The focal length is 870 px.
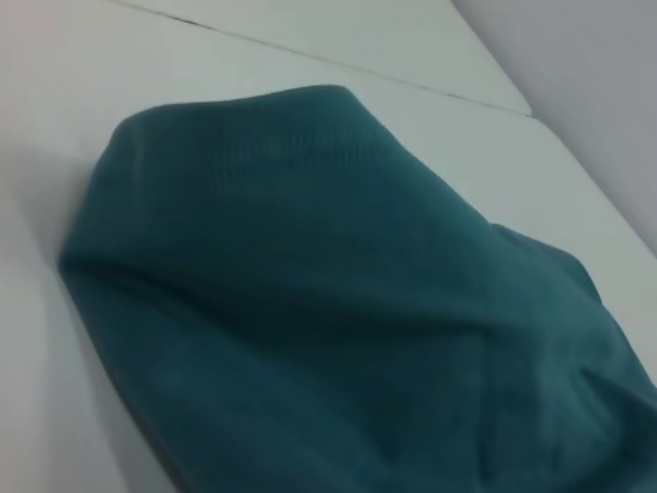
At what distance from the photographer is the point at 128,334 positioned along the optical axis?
25.3cm

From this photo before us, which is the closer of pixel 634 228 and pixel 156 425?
pixel 156 425

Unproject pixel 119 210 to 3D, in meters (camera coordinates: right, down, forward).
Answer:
(-0.066, -0.012, 0.271)

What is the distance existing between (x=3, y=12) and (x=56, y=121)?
0.06 meters

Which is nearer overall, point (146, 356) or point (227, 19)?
point (146, 356)

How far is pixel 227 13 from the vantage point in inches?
18.95

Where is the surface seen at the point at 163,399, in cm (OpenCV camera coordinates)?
(-4.7, 4.3, 24.1)

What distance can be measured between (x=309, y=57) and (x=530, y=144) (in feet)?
0.93

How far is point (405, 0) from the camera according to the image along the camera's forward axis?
765mm

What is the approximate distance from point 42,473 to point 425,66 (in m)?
0.53

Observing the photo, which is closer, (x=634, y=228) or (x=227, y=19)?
(x=227, y=19)

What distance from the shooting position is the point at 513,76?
0.87 meters

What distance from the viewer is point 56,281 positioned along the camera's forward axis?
0.26 metres

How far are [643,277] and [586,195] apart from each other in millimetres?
88

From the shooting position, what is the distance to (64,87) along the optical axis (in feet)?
1.08

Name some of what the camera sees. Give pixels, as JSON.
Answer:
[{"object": "shirt", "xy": [399, 381]}]

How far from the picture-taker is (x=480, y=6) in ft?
2.90

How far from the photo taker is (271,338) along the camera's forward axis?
0.27 m
